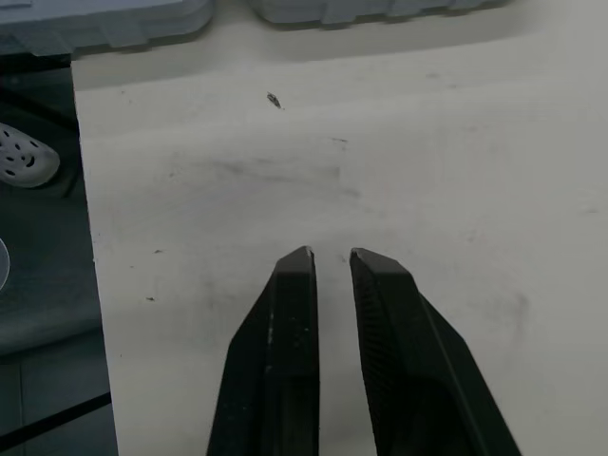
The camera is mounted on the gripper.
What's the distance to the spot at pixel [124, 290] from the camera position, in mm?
118 millimeters
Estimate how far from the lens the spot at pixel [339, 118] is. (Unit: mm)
134 millimeters
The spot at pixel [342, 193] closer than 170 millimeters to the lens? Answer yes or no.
Yes
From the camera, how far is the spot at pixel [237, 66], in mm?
134 millimeters
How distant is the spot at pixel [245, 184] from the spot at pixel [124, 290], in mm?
52 millimeters
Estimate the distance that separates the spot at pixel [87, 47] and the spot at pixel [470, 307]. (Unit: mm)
160 millimeters
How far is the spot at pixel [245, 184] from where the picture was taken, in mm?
128 millimeters
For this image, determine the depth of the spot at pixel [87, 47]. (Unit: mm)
128 millimeters
